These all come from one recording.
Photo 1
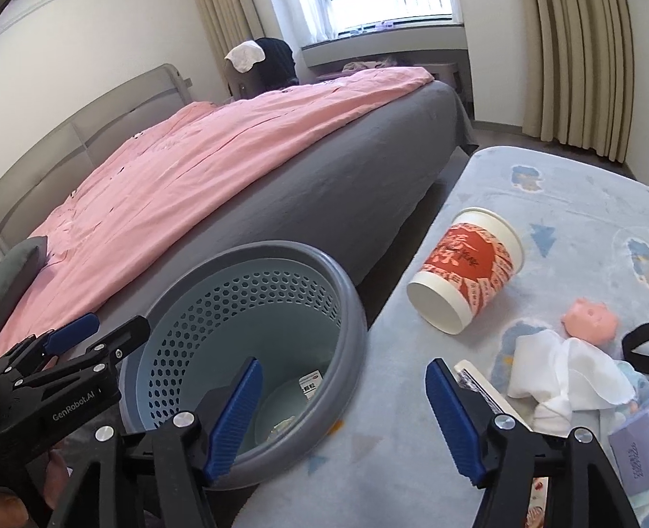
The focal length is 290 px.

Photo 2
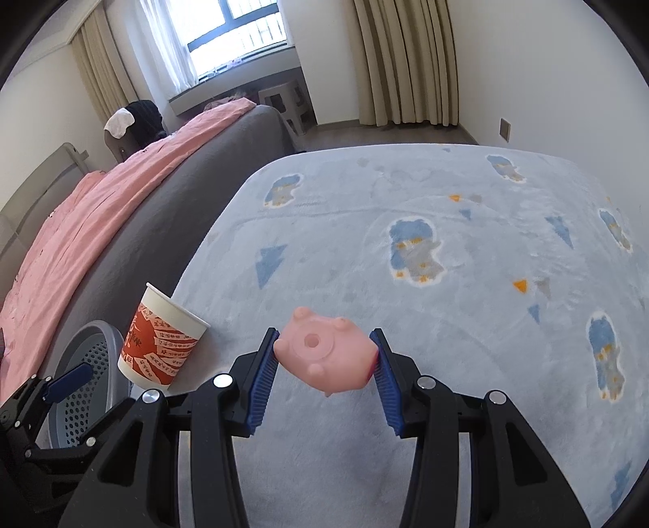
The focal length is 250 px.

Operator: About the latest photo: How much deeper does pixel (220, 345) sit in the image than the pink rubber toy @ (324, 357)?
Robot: Pixel (220, 345) sits 10.5 centimeters further back.
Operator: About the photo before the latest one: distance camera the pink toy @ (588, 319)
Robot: Looks like 14.8 centimeters.
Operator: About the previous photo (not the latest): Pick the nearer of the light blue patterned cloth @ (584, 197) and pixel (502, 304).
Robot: Pretty sure it's pixel (502, 304).
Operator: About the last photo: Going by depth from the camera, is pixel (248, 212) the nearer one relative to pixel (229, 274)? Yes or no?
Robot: No
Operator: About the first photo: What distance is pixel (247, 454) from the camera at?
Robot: Maybe 15.6 centimeters.
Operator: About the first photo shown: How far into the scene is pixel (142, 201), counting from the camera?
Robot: Around 44.5 centimeters.
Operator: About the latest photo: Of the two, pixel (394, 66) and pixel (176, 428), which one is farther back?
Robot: Pixel (394, 66) lies farther out.
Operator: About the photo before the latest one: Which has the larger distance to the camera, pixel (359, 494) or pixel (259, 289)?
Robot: Pixel (259, 289) is further away.
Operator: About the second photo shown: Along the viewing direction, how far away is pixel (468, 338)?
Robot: 15.9 centimeters or so.
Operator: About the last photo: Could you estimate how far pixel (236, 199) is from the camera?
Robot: The depth is 36.7 centimeters.
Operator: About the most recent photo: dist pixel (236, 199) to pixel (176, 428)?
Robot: It's about 35.9 centimeters.
